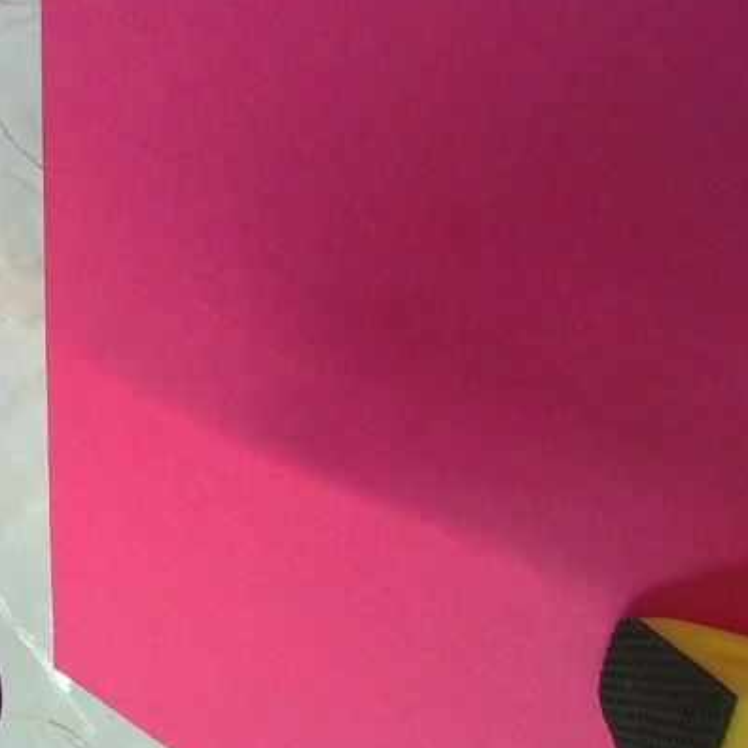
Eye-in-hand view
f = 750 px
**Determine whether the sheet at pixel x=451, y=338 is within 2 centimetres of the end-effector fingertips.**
No.

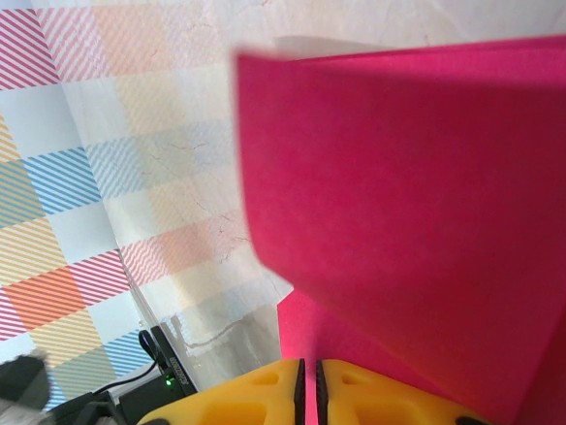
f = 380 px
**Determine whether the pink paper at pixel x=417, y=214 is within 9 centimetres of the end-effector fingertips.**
Yes.

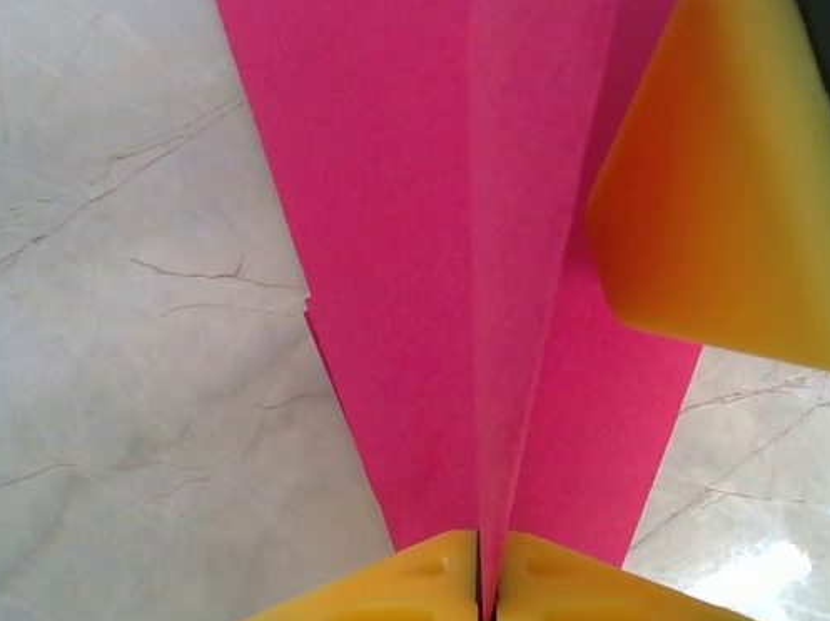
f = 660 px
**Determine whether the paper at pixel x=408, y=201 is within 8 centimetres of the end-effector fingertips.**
Yes.

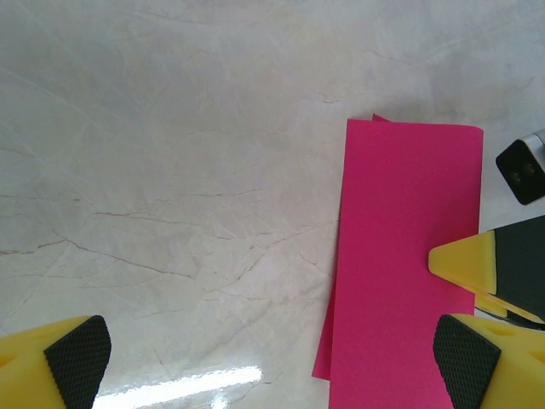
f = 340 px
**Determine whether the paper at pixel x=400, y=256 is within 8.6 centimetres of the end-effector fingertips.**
No.

